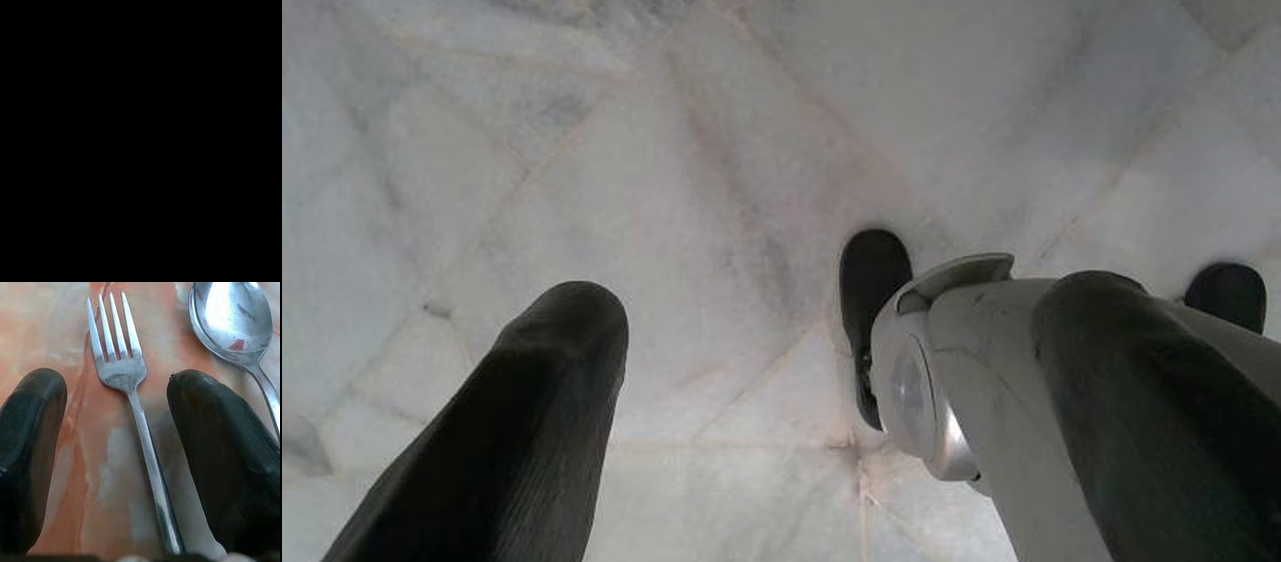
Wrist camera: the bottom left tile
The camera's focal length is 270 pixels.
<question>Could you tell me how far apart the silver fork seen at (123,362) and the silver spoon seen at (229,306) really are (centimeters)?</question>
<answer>5.8 centimeters</answer>
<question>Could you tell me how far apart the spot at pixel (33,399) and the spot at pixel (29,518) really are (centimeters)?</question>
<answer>2.9 centimeters</answer>
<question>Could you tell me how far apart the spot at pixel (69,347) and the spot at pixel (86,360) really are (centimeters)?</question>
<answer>1.3 centimeters</answer>
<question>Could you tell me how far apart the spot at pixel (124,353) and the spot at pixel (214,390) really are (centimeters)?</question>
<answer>6.1 centimeters</answer>
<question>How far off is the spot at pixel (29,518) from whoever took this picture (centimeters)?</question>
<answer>5.9 centimeters, roughly.</answer>
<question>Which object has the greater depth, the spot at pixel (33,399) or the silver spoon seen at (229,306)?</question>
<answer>Farther: the silver spoon seen at (229,306)</answer>
